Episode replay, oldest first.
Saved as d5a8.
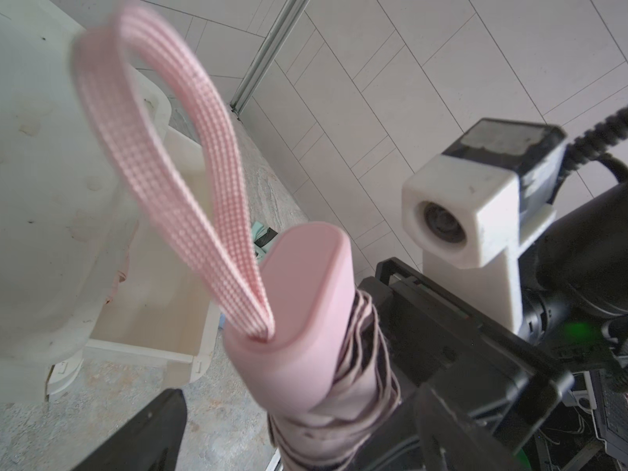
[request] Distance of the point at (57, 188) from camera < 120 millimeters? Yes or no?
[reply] no
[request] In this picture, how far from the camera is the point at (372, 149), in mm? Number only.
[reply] 730
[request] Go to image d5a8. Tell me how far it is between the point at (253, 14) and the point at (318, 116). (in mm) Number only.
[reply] 267
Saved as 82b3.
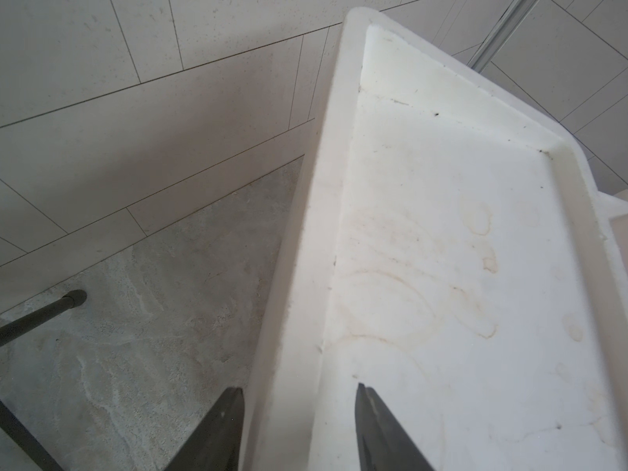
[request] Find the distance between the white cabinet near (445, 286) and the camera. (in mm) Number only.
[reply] 143
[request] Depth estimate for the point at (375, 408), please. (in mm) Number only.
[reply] 77
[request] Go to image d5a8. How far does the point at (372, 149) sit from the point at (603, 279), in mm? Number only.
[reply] 624
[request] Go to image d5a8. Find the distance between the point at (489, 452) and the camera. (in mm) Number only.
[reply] 61
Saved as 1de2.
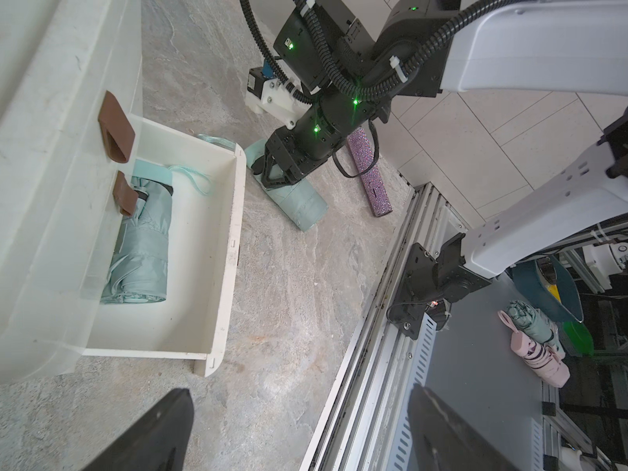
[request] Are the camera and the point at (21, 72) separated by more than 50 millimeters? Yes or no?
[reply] yes
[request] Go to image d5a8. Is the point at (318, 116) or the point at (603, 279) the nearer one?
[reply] point at (603, 279)
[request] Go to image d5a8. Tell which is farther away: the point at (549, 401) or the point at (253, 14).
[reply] point at (253, 14)
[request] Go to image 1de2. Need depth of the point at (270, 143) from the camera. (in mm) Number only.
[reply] 367
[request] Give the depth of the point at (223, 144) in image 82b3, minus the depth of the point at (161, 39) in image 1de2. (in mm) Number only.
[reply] -114
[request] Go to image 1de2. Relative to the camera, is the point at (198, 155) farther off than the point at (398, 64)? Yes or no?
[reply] yes
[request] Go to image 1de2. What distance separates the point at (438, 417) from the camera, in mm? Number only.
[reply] 74
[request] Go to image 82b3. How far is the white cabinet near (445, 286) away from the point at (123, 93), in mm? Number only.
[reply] 266
